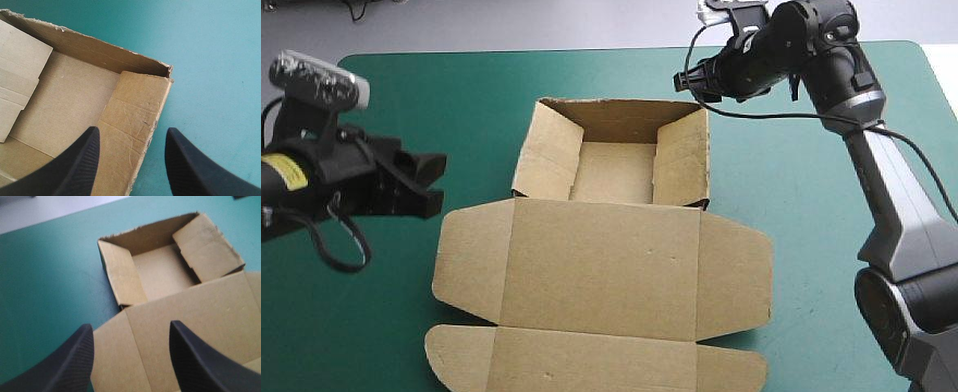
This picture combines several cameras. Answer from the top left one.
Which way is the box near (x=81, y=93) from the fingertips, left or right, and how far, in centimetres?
Left by 9 centimetres.
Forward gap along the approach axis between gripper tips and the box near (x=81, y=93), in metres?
0.22 metres.
